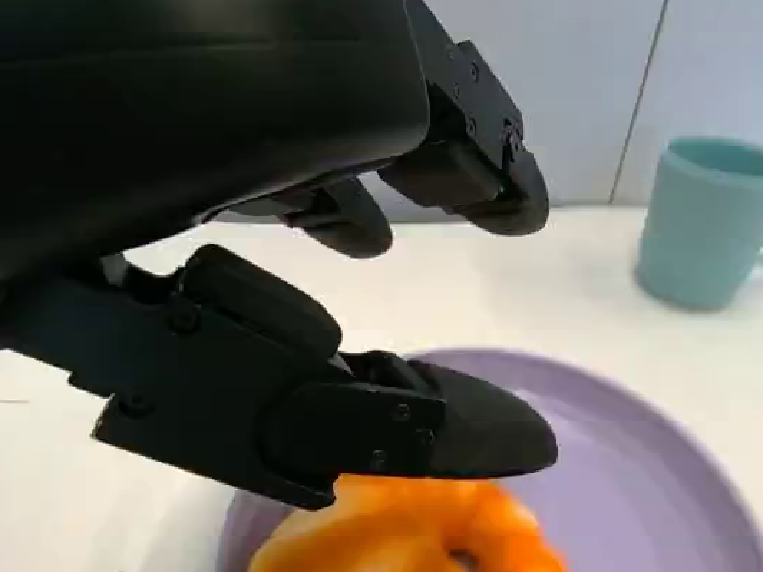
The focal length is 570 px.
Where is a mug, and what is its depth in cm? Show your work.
Position in the image: (717, 220)
Endpoints: (706, 310), (747, 144)
Size in the image = √((747 − 706)² + (310 − 144)²) = 171 px
True size ≈ 10.4 cm
Depth = focal length × true size / size in the image = 570 × 10.4 / 171 = 34.7 cm
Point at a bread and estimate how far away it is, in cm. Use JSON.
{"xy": [418, 571], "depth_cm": 17.4}
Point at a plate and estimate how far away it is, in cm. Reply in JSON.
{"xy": [674, 515], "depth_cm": 22.8}
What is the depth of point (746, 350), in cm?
33.1
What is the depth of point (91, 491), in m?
0.234
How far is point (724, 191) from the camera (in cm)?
30.6
